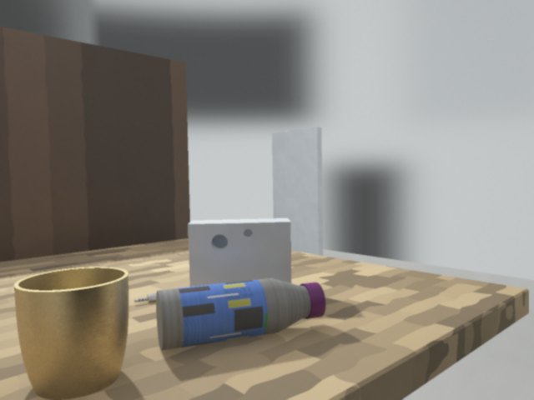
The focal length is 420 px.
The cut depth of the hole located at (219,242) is 1.3 centimeters.
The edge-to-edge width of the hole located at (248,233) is 0.9 centimeters.
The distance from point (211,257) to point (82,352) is 21.0 centimeters.
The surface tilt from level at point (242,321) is 84°.
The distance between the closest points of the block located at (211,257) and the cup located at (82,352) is 14.7 centimeters.
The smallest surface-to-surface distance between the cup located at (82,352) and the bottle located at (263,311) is 2.4 centimeters.
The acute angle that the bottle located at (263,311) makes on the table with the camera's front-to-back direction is 70°.
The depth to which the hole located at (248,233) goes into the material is 0.5 centimeters.
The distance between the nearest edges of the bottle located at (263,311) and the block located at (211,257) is 7.2 centimeters.
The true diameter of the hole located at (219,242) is 1.7 centimeters.
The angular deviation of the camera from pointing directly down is 87°.
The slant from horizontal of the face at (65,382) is 78°.
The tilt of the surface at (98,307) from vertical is 1°.
